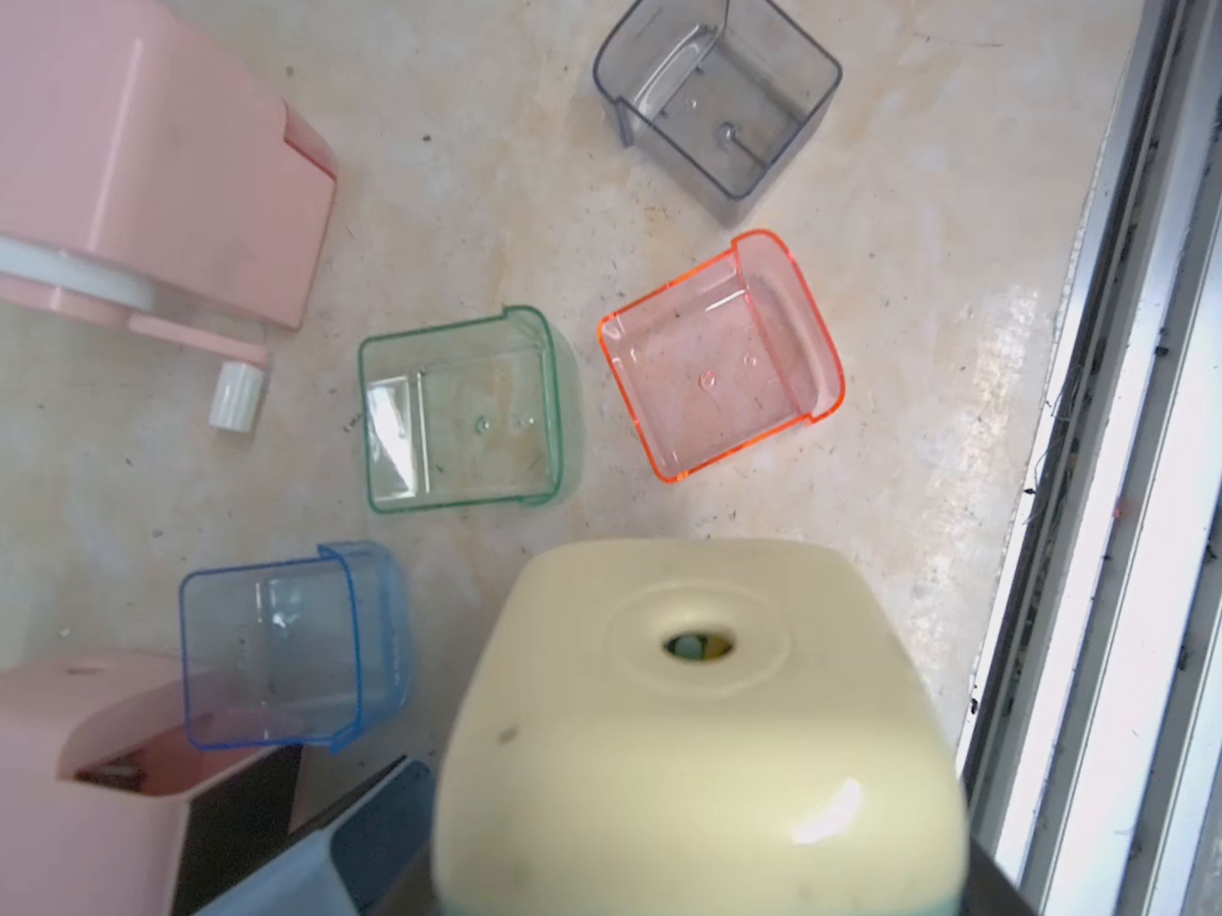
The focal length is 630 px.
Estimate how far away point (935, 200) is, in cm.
20.8
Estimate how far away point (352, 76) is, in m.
0.22
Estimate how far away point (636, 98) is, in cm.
21.2
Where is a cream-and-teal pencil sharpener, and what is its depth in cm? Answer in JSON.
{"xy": [702, 794], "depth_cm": 5.4}
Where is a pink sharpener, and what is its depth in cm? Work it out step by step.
Pixel: (131, 179)
Edge pixels: (45, 308), (205, 37)
Span in the image = √((205 - 45)² + (308 - 37)²) = 315 px
True span ≈ 7.3 cm
Distance from the camera = focal length · true span / span in the image = 630 · 7.3 / 315 = 14.6 cm
